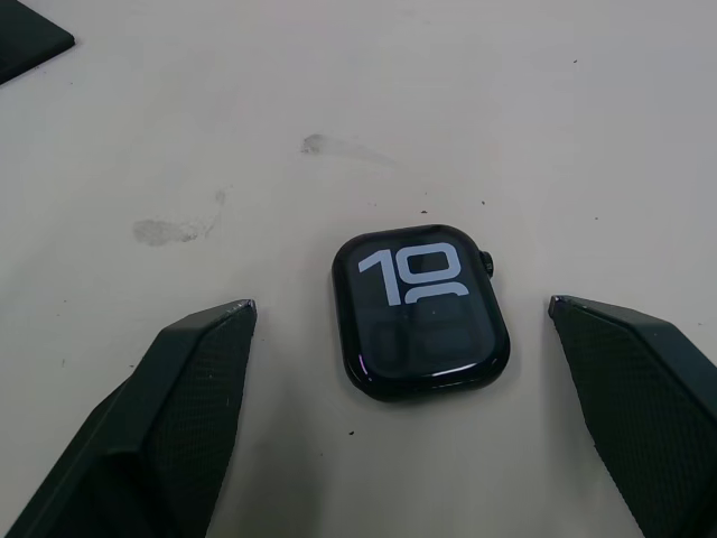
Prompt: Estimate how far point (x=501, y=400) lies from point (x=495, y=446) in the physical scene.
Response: Just about 9 mm.

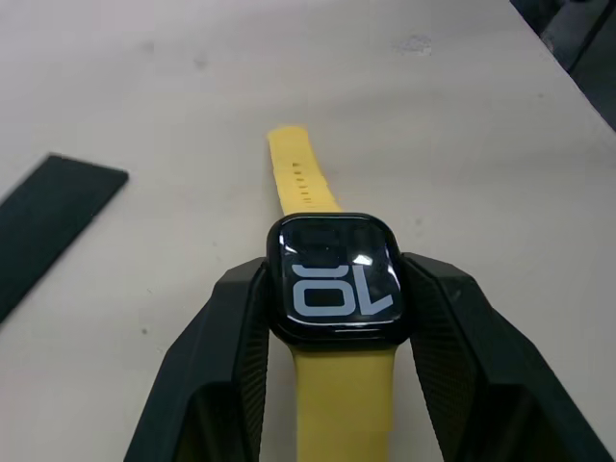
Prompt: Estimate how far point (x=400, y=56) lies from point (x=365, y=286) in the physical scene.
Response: Just about 192 mm.

